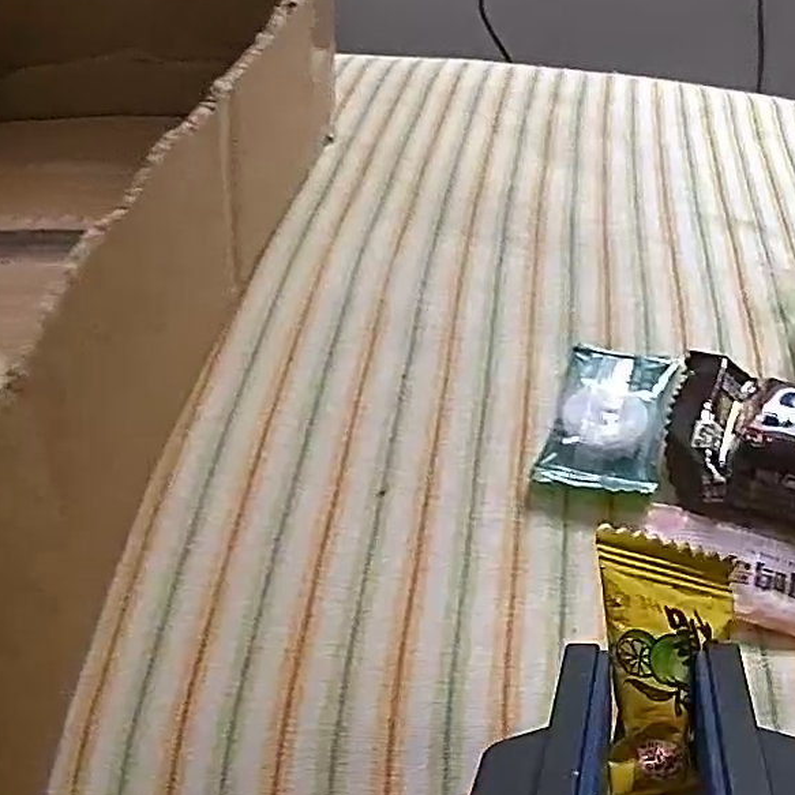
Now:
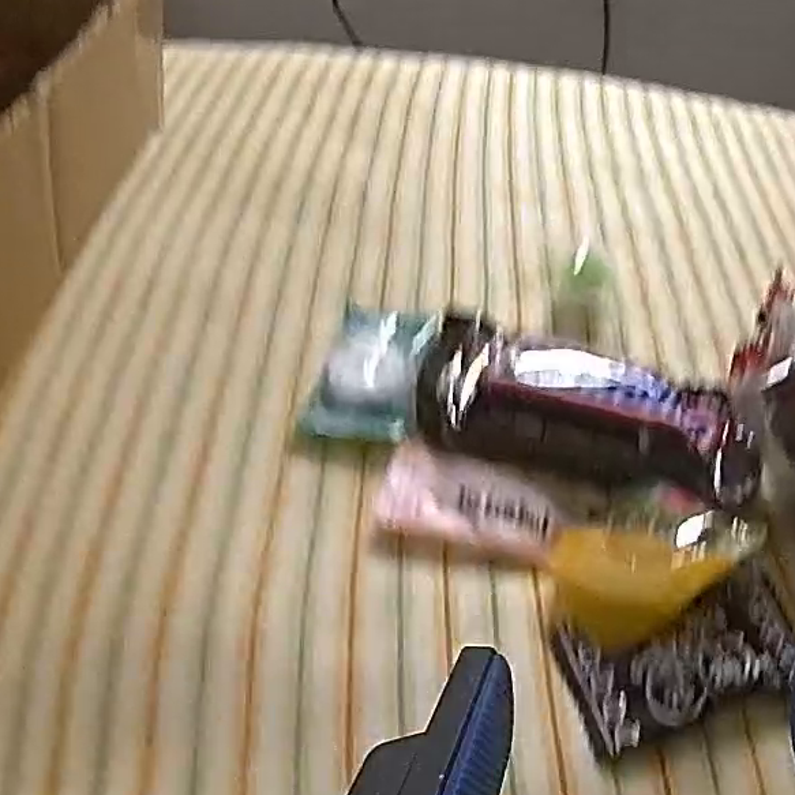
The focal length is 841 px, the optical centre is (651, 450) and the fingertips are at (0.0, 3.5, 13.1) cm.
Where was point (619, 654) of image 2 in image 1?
out of view
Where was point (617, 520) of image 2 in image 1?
out of view
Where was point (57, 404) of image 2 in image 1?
[243, 449]
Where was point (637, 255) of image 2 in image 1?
out of view
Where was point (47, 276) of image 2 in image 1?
[222, 301]
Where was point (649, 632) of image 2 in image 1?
out of view
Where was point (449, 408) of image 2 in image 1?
[707, 462]
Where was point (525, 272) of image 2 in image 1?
[756, 308]
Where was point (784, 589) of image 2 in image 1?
out of view
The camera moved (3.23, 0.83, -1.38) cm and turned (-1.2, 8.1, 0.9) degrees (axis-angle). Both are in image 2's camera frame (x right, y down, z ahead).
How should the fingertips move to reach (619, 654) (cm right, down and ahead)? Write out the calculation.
In image 1: out of view, so can't triangulate
Depth ≈ 15.8 cm
Right of the camera = (x - centre x) × depth / focal length = (619 - 651) × 15.8 / 841 = -0.6 cm
Down from the camera = (y - centre y) × depth / focal length = (654 - 450) × 15.8 / 841 = 3.8 cm
Offset = (right, down, depth) - fingertips = (-0.6, 3.8, 15.8) - (0.0, 3.5, 13.1) = (-0.6, 0.3, 2.7) cm
Would the fingertips close on that exact spot? no
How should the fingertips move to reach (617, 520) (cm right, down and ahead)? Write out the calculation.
In image 1: out of view, so can't triangulate
Depth ≈ 17.6 cm
Right of the camera = (x - centre x) × depth / focal length = (617 - 651) × 17.6 / 841 = -0.7 cm
Down from the camera = (y - centre y) × depth / focal length = (520 - 450) × 17.6 / 841 = 1.5 cm
Offset = (right, down, depth) - fingertips = (-0.7, 1.5, 17.6) - (0.0, 3.5, 13.1) = (-0.7, -2.0, 4.5) cm
Would the fingertips close on that exact spot? no
